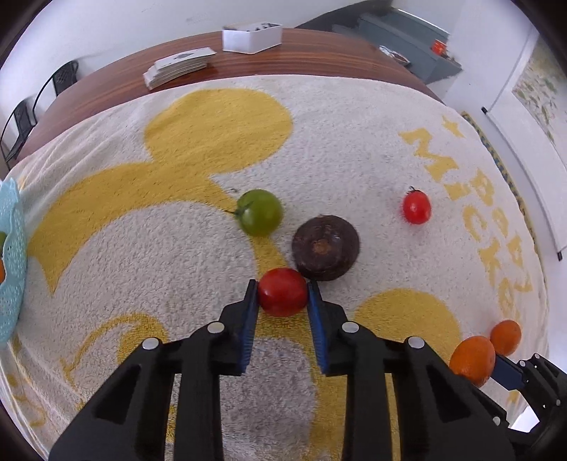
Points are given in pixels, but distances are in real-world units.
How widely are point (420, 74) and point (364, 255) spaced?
130.2 centimetres

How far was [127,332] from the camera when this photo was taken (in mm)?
107

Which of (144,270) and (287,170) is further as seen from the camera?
(287,170)

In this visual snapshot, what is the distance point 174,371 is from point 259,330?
62 mm

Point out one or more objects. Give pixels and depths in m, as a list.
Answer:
- red tomato [282, 291]: 0.107 m
- towel [337, 149]: 0.184 m
- dark brown fruit [325, 247]: 0.120 m

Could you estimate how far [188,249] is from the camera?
5.33 inches

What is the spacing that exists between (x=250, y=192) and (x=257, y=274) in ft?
0.17

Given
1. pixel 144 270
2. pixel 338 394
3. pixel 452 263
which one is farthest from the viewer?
pixel 452 263

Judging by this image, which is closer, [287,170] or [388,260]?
[388,260]

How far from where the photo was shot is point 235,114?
0.637 ft

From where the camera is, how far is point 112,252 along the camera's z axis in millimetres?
128

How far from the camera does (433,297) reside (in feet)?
0.44

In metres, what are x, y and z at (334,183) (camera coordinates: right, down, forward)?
(0.043, -0.038, 0.167)

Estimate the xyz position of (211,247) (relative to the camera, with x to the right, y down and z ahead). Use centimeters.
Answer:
(-4.6, 1.0, 13.8)

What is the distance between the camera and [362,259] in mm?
142

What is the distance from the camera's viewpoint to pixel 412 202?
0.483 feet

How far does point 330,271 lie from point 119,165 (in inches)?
8.17

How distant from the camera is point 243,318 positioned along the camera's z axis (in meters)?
0.09
